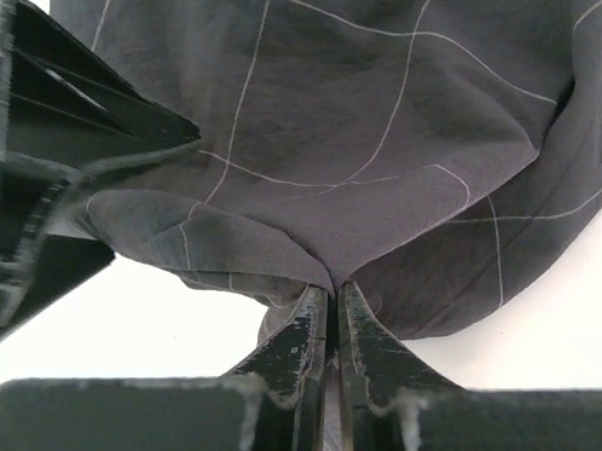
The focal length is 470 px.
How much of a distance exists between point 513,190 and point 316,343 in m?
0.196

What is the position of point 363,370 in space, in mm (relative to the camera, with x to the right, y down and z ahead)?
(11, 25, 79)

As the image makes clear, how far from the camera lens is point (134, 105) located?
0.181 meters

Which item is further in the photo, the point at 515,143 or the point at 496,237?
the point at 496,237

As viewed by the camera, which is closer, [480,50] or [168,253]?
[168,253]

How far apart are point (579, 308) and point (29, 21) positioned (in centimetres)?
29.4

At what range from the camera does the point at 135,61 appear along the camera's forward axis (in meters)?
0.275

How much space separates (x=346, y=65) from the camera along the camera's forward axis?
266mm

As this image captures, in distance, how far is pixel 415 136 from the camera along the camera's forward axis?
249mm

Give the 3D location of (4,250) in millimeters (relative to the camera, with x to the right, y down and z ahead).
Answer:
(-62, 5, 103)

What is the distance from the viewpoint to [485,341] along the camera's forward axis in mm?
281

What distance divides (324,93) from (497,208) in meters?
0.116

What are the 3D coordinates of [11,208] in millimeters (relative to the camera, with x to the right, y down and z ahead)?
(-67, -4, 114)

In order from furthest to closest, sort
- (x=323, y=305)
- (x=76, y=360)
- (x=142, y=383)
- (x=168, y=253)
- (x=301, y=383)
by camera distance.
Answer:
1. (x=76, y=360)
2. (x=168, y=253)
3. (x=323, y=305)
4. (x=301, y=383)
5. (x=142, y=383)

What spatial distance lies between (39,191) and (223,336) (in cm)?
22.4

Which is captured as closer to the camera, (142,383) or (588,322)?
(142,383)

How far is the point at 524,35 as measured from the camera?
237 mm

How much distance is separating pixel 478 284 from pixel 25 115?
226 millimetres

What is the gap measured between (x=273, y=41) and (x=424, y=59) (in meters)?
0.085

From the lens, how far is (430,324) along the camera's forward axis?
10.71 inches

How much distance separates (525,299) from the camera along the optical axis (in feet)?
0.888

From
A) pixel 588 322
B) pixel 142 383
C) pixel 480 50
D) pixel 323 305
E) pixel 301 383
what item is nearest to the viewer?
pixel 142 383

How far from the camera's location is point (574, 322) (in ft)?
0.873
